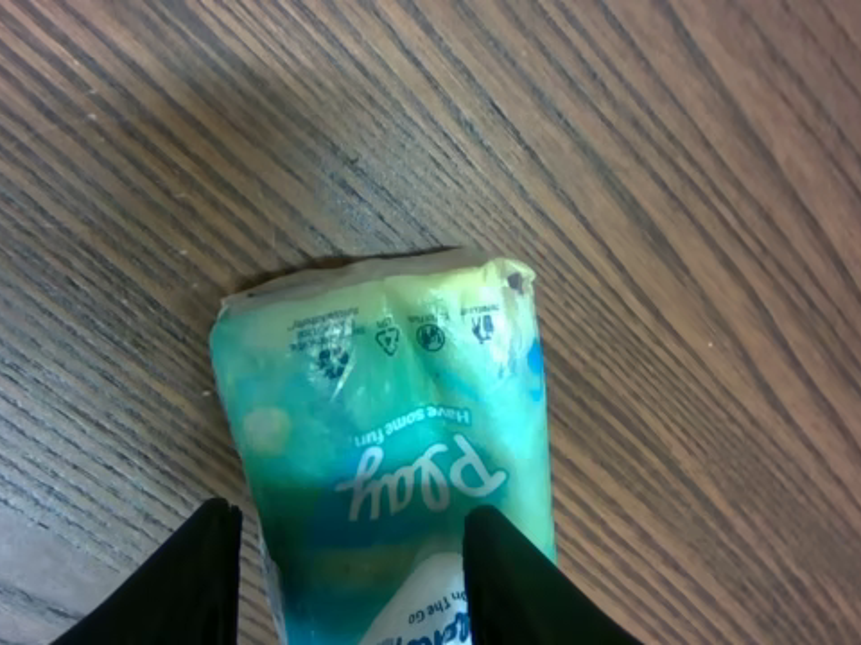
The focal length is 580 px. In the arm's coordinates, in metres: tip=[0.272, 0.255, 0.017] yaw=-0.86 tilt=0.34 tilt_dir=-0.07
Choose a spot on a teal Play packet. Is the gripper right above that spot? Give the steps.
Teal Play packet: pixel (381, 430)
Spot straight below the gripper: (364, 533)
Error right in the picture ≈ 0.002 m
Error up in the picture ≈ 0.018 m
Picture right, in the arm's axes = (cos(yaw), sin(yaw)) = (cos(-0.86), sin(-0.86)) = (0.652, -0.758)
Picture up, in the arm's axes = (-sin(yaw), cos(yaw)) = (0.758, 0.652)
Move = error right * picture right + error up * picture up = 0.002 * (0.652, -0.758) + 0.018 * (0.758, 0.652) = (0.015, 0.010) m
Target = tip + move = (0.272, 0.255) + (0.015, 0.010) = (0.287, 0.265) m
Distance to move = sqrt(0.015^2 + 0.010^2) = 0.018 m
Lined up (within 0.02 m)? 0.018 < 0.02, so yes
